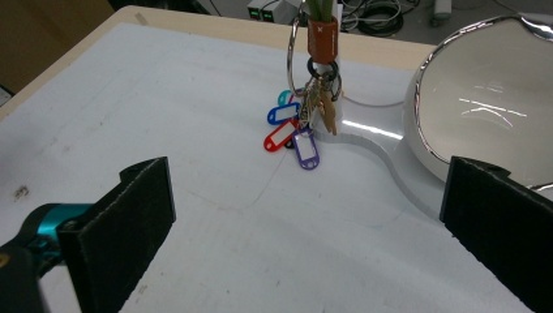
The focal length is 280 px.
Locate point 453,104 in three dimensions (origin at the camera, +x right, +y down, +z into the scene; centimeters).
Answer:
(15.7, -4.5, 25.0)

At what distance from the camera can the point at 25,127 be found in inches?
17.27

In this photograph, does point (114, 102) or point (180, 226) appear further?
point (114, 102)

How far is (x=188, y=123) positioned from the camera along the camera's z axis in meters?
0.367

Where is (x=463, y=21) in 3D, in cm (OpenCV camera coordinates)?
(86.4, -62.2, 129.8)

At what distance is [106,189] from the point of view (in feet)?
1.096

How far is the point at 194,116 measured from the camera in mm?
371

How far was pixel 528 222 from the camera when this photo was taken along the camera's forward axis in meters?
0.065

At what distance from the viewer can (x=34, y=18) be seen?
146.4cm

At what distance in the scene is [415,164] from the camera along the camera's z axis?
261 millimetres

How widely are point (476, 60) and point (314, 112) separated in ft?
0.466

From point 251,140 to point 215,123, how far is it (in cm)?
5.8

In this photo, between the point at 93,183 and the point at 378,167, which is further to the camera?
the point at 93,183

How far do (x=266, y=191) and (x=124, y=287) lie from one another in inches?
8.93

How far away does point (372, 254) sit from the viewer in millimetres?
239

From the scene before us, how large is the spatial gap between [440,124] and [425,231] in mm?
95

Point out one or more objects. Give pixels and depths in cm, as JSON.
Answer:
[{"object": "white bowl", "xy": [483, 98], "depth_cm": 24.7}]

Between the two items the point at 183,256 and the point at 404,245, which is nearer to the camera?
the point at 404,245
